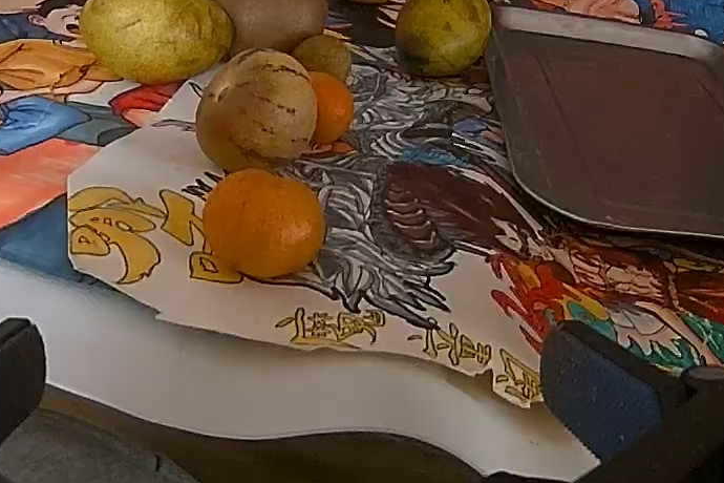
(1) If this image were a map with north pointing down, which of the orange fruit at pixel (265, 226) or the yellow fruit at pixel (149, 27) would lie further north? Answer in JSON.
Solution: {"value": "the orange fruit"}
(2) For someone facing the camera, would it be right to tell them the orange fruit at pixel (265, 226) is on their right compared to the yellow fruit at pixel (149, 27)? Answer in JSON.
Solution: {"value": "no"}
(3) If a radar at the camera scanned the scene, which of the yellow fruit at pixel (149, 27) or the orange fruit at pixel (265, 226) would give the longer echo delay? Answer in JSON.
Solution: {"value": "the yellow fruit"}
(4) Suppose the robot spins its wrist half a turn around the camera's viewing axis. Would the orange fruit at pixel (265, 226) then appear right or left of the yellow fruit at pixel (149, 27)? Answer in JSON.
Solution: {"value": "left"}
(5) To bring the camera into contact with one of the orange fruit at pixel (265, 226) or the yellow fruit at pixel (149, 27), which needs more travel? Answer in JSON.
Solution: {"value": "the yellow fruit"}
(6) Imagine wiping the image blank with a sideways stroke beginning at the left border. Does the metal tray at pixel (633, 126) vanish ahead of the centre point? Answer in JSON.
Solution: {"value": "no"}
